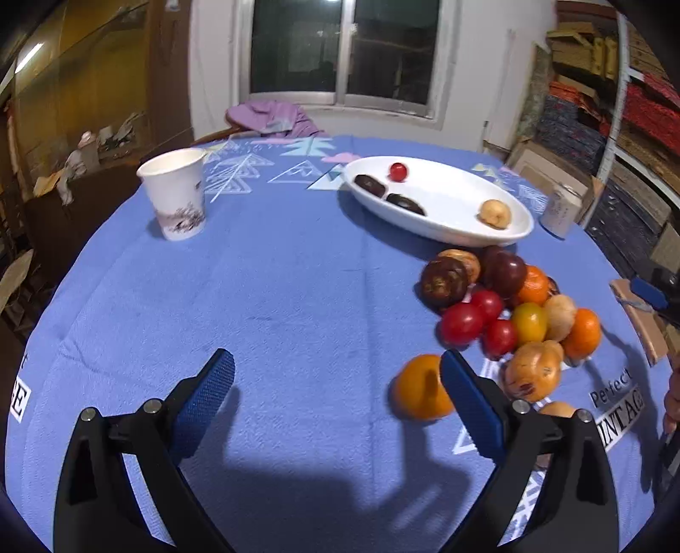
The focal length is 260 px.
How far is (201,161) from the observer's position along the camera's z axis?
213 mm

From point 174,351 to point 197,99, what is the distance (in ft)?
4.711

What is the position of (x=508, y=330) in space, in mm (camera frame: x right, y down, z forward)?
(127, 37, 160)

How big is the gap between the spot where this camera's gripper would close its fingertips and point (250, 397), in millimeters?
62

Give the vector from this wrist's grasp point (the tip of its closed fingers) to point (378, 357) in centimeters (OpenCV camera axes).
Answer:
(2.8, 1.6, 3.7)

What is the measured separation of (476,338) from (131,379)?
244 millimetres

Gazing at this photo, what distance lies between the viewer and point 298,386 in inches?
5.81

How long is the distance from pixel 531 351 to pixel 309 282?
0.177 metres

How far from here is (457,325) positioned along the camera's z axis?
0.538ft

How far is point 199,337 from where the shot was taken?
0.163m

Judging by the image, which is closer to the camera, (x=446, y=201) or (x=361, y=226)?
(x=361, y=226)

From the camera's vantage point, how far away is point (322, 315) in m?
0.189

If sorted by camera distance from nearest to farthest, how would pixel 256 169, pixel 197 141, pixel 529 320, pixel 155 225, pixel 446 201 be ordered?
pixel 529 320
pixel 155 225
pixel 446 201
pixel 256 169
pixel 197 141

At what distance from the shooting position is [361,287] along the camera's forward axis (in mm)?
212

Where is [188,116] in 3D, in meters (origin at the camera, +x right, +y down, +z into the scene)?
(-0.767, -0.853, 1.005)

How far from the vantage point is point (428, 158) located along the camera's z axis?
0.492 metres

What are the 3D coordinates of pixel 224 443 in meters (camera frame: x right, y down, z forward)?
(-0.062, 0.090, 0.115)

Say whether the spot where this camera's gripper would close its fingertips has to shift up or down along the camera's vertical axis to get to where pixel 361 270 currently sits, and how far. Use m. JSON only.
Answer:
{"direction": "up", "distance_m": 0.043}

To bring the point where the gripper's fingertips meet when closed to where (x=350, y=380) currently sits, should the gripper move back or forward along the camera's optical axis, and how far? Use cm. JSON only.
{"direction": "forward", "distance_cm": 2.3}

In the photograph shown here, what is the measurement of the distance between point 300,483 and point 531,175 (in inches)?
64.51

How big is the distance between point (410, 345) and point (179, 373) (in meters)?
0.159

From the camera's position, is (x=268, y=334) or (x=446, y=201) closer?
(x=268, y=334)

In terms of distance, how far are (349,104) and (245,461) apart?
1.547 m

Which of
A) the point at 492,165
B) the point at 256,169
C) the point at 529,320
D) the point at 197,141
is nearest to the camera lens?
the point at 529,320

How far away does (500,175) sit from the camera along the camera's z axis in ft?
1.640

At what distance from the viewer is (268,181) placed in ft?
1.157

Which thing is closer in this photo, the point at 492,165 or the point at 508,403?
the point at 508,403
